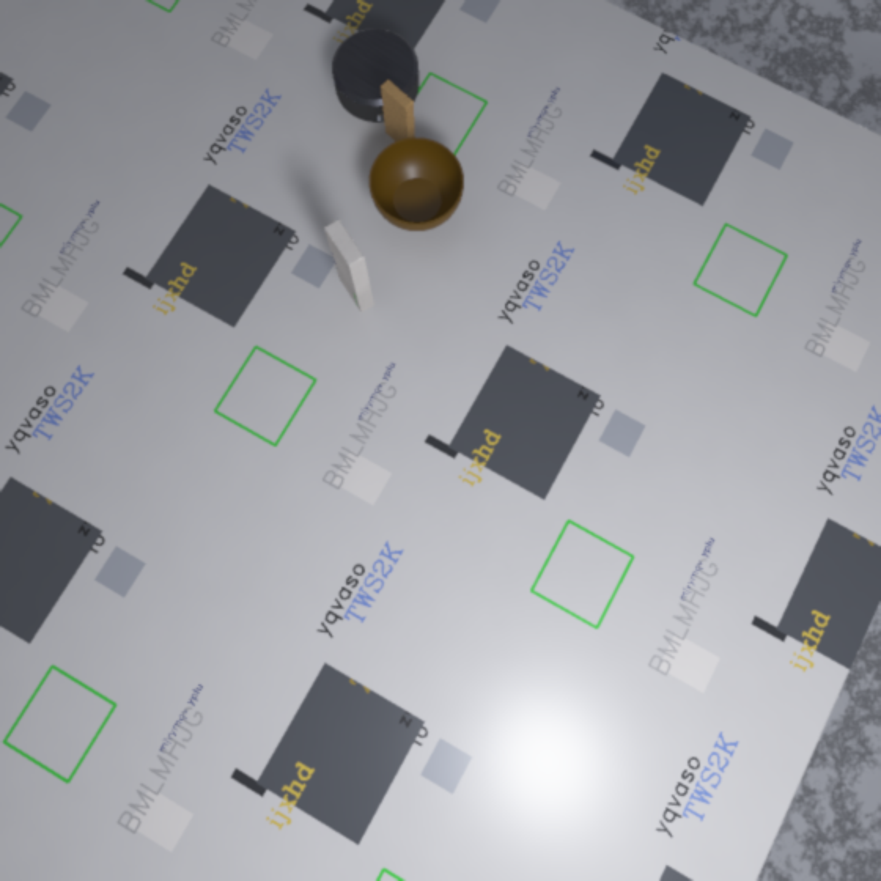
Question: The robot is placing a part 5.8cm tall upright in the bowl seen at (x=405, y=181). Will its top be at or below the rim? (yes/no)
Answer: no

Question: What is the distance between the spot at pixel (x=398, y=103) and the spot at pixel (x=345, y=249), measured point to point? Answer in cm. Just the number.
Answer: 16.9

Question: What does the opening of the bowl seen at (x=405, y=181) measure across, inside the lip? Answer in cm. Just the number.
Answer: 8.5

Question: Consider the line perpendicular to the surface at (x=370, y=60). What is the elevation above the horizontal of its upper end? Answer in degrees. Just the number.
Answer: 90

